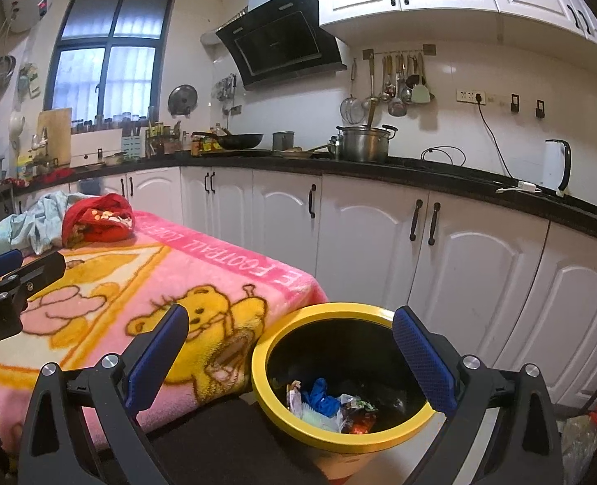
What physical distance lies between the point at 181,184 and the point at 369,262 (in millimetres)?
1441

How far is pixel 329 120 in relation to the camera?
1.39 m

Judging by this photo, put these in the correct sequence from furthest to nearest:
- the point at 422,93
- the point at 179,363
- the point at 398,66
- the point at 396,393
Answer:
the point at 398,66 → the point at 422,93 → the point at 396,393 → the point at 179,363

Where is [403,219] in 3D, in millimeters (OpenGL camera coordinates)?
(323, 69, -729)

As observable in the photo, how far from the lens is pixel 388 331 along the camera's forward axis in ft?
1.29

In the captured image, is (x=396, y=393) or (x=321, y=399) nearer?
(x=396, y=393)

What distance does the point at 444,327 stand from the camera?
0.70 m

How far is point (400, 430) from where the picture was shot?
19.3cm

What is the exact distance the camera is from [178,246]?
20.81 inches

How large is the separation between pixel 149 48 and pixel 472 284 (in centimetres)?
294.5

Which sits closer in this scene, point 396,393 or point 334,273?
point 396,393

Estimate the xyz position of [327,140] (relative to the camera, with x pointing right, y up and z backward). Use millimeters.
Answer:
(175, 612, -1432)

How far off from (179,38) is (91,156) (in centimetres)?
142.1

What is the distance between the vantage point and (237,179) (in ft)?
4.00

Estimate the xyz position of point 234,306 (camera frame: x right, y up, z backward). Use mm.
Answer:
(-87, -88, -331)

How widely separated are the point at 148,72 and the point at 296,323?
2.59 metres

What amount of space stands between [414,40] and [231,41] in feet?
4.18

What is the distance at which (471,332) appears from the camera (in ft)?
2.07

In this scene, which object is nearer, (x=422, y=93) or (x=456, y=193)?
(x=456, y=193)

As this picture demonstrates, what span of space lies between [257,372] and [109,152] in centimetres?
216.9

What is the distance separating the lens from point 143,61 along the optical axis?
158.6cm

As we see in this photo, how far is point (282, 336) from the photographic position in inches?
14.61

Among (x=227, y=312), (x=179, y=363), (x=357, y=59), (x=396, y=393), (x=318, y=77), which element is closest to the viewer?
(x=179, y=363)
